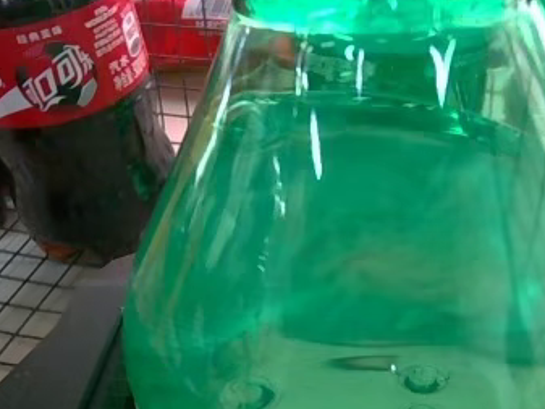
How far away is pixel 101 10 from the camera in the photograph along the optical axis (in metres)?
0.202

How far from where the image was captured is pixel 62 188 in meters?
0.227

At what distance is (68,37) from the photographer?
19.8 centimetres

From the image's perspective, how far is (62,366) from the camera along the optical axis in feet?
0.213

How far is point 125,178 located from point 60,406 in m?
0.184

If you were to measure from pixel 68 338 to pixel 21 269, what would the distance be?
0.218 m

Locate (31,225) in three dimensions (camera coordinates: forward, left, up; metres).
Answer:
(0.244, 0.090, -0.008)

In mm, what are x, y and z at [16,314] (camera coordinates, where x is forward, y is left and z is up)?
(247, 97, -42)

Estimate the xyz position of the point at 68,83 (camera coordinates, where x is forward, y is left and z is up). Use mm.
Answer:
(204, 63, 38)

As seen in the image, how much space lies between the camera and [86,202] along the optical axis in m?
0.233

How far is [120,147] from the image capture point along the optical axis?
0.231m

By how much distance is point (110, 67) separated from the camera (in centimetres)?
21.2

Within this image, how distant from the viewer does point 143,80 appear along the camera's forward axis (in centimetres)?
23.1

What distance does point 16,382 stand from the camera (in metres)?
0.064
